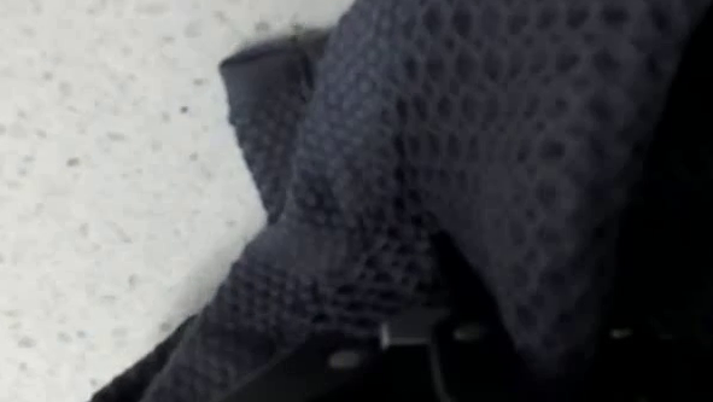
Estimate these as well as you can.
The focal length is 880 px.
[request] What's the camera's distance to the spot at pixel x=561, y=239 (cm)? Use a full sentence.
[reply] In this image, the depth of the spot at pixel x=561, y=239 is roughly 11.8 cm.
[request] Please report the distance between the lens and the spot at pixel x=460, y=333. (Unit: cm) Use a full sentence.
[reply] The spot at pixel x=460, y=333 appears at a camera distance of 12.2 cm.
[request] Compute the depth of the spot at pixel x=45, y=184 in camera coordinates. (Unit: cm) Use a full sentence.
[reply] The distance from the camera to the spot at pixel x=45, y=184 is 17.0 cm.
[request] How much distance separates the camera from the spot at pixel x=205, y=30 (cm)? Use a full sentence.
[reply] The spot at pixel x=205, y=30 lies at roughly 15.6 cm from the camera.
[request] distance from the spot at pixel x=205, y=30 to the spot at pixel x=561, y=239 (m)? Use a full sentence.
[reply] From the spot at pixel x=205, y=30 to the spot at pixel x=561, y=239 it is 0.075 m.
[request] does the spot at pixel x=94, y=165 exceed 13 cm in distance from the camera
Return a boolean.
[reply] true
